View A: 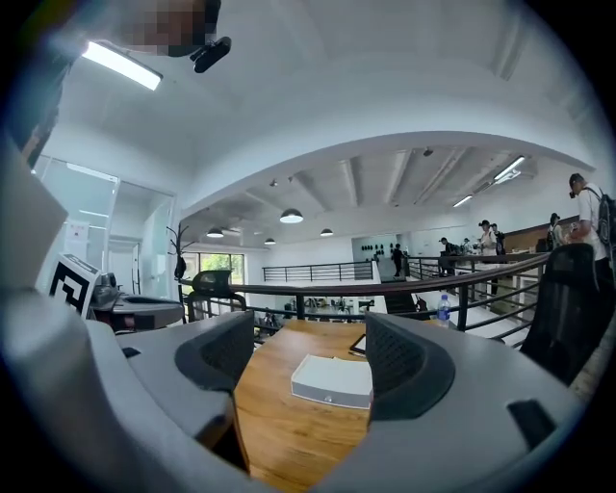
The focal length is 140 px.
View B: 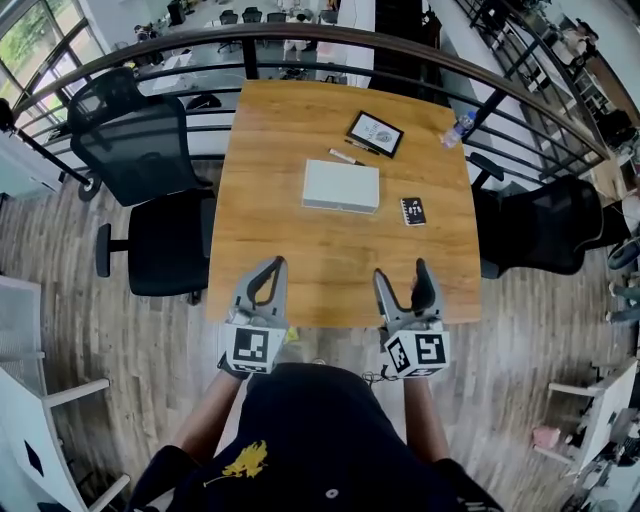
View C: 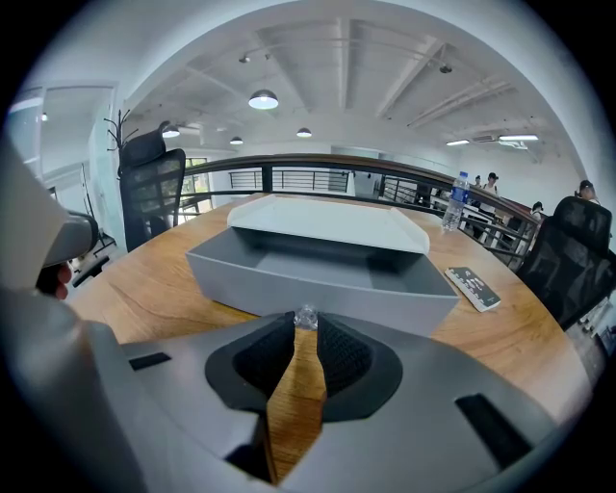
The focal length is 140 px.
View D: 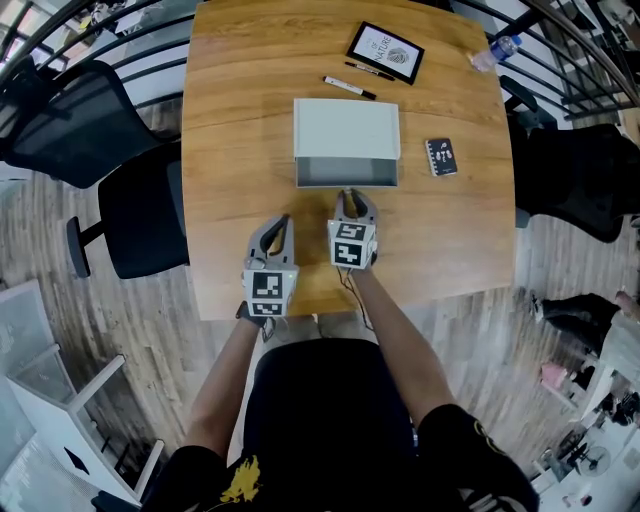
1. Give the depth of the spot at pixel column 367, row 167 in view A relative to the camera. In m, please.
3.75
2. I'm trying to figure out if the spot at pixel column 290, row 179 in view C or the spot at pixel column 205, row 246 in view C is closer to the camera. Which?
spot at pixel column 205, row 246 in view C
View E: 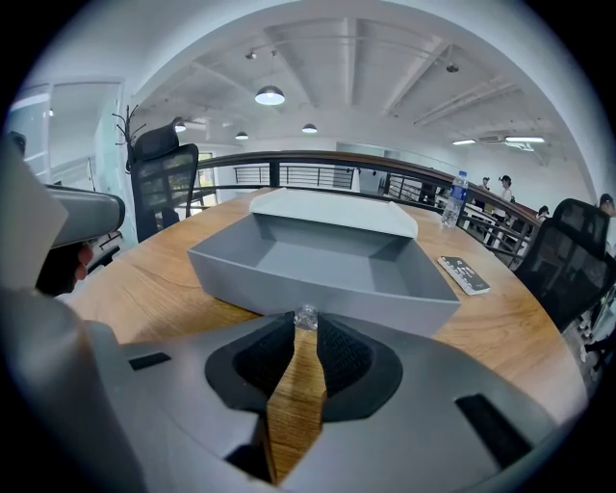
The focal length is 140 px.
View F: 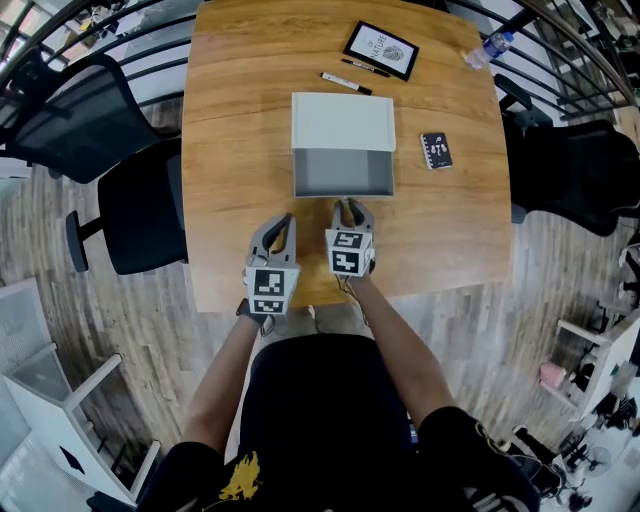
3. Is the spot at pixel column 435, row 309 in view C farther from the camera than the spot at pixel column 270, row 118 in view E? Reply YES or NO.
NO
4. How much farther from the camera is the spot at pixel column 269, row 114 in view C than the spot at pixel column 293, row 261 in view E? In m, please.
4.31
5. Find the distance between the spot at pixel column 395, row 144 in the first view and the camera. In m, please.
1.04
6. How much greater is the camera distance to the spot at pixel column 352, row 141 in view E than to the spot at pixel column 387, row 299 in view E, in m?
4.79
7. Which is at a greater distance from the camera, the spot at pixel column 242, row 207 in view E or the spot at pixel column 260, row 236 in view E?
spot at pixel column 242, row 207 in view E
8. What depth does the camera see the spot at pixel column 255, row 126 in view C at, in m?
4.93
